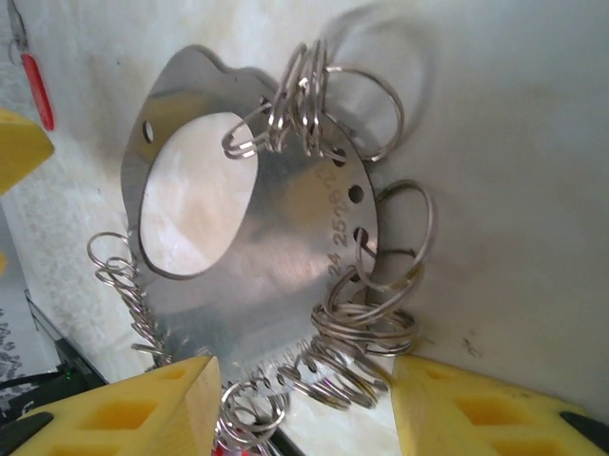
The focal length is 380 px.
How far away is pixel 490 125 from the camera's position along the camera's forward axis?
2.51 inches

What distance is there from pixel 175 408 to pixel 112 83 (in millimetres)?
153

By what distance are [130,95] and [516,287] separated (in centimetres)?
15.7

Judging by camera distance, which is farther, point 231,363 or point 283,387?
point 231,363

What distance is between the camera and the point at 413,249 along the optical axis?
8.1cm

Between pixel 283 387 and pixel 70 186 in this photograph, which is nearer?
pixel 283 387

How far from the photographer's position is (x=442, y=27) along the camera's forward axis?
0.213ft

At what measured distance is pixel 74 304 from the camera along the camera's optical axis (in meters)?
0.353

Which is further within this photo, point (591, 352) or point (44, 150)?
point (44, 150)

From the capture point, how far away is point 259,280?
0.123 m

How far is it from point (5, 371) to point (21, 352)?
3.3 centimetres

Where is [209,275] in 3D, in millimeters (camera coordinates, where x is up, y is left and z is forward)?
(-17, 37, 147)

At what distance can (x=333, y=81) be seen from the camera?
84 mm

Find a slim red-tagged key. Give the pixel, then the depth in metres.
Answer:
(36, 90), 0.243 metres

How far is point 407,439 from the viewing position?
0.081m

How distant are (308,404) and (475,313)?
72mm

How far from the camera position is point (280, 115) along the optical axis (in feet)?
0.287

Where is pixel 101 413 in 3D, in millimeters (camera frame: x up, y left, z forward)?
(-33, 37, 67)
